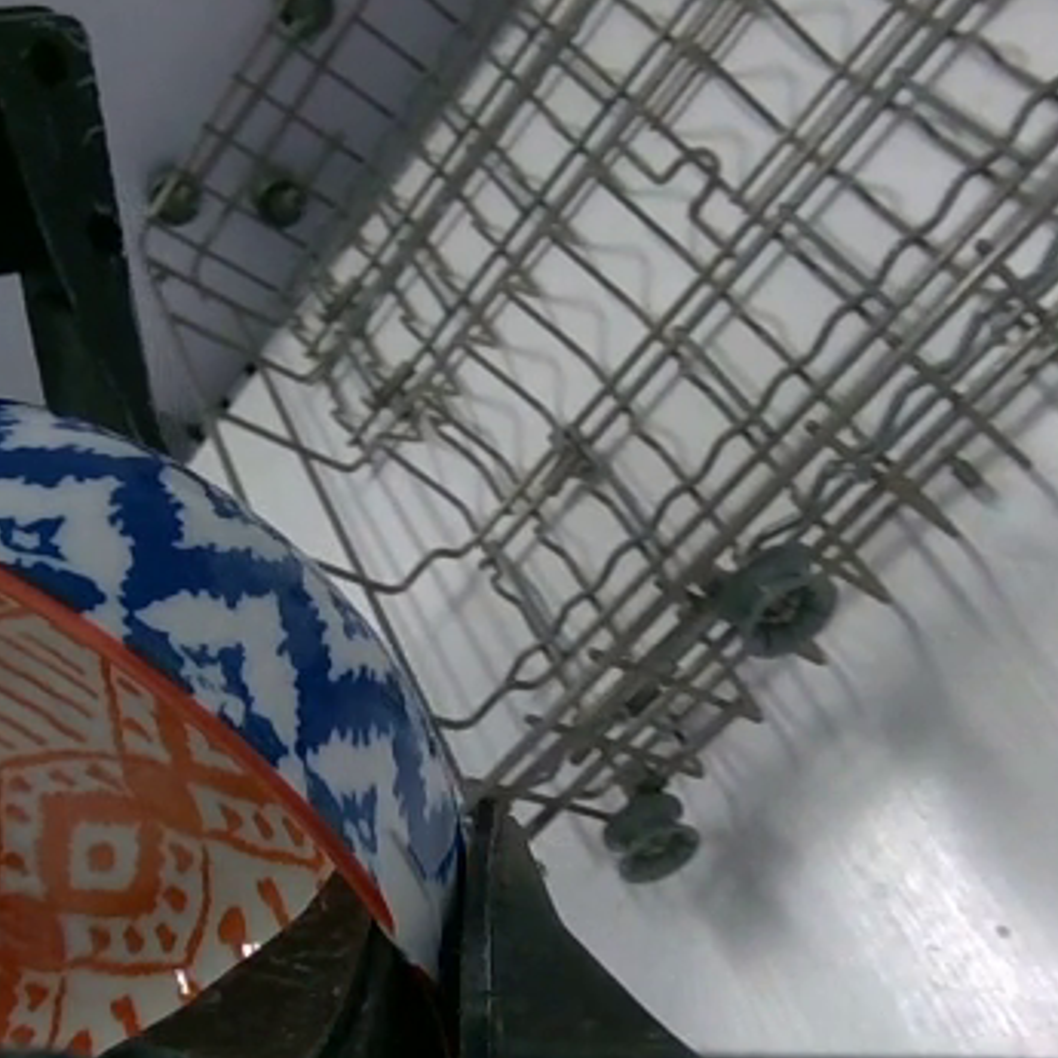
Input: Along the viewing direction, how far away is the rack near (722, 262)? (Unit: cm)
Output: ~47.7 cm.
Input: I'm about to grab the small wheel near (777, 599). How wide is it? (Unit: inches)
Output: ~1.0 in.
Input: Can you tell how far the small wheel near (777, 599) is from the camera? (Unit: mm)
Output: ~326 mm.
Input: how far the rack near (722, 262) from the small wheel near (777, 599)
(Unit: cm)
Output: ~21.0 cm.
